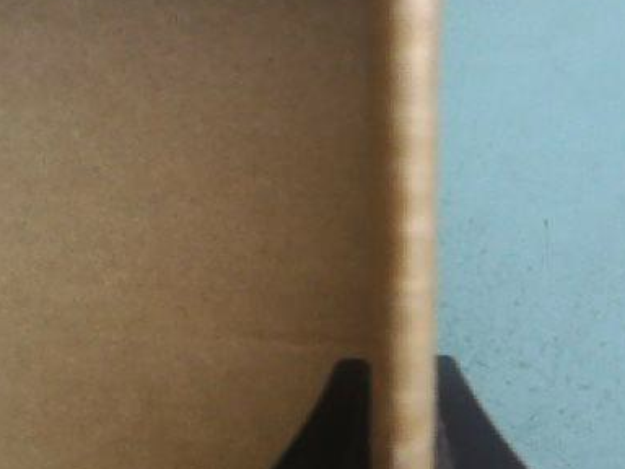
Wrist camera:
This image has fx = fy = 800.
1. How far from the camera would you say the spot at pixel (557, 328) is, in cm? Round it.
about 38 cm
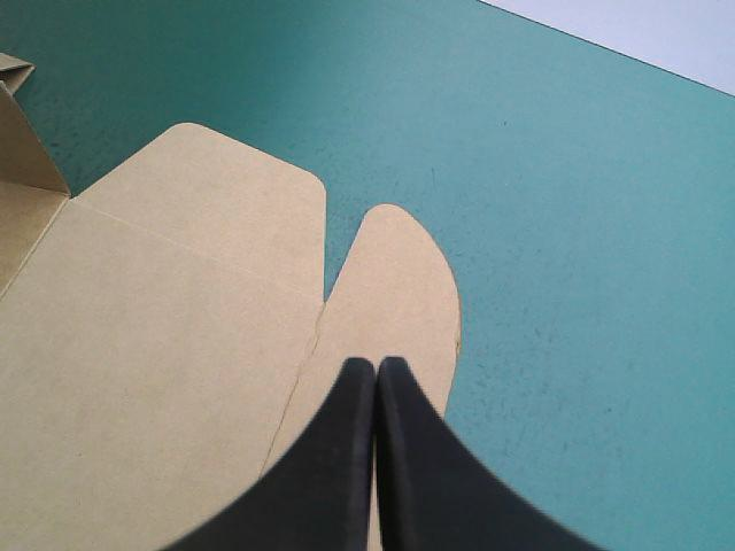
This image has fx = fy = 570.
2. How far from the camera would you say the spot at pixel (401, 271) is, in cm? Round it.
about 42 cm
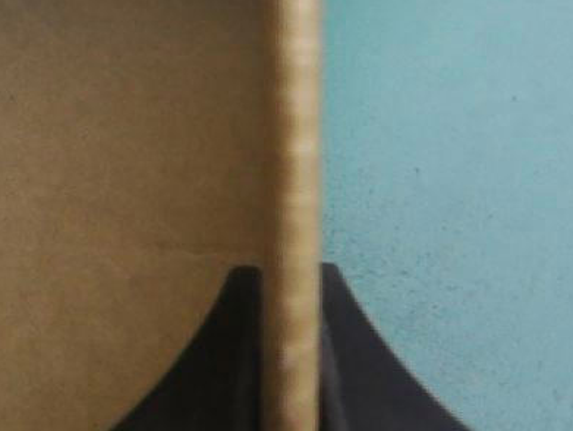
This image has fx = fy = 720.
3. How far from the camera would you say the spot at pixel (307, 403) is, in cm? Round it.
about 9 cm
